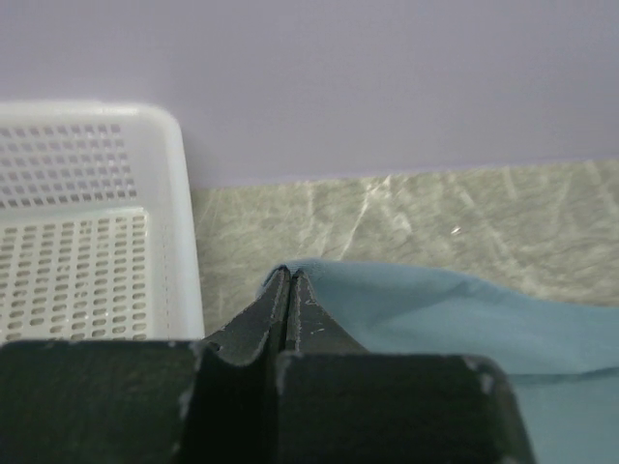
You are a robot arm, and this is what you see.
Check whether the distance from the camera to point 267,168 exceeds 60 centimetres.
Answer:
No.
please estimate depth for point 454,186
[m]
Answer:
Around 0.481 metres.
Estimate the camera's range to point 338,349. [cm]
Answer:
Around 7.6 centimetres.
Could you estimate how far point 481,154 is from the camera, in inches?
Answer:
Around 19.4 inches.
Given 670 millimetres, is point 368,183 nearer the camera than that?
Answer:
Yes.
